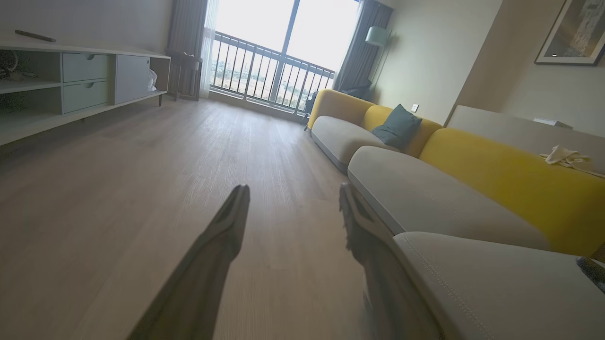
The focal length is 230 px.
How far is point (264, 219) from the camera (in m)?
1.072
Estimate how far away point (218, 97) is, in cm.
335.0
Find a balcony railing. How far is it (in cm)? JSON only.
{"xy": [265, 76], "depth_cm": 345.8}
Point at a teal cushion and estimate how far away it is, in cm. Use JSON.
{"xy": [395, 132], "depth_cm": 200.1}
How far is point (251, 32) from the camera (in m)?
3.203
